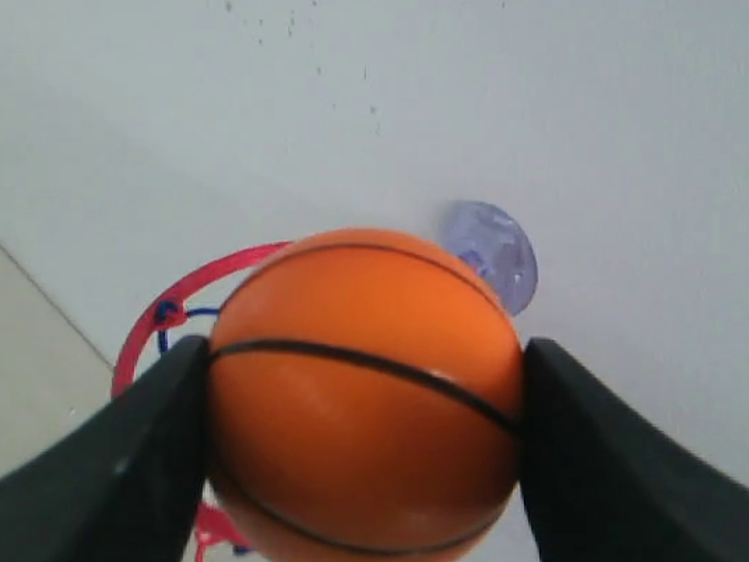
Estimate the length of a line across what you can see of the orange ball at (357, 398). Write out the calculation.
Physical size ≈ 4.8 cm
Endpoints: (210, 398), (521, 398)
Size in pixels = 521 − 210 = 311 px
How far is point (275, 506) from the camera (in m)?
0.098
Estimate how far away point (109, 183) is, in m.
0.441
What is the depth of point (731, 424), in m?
0.200
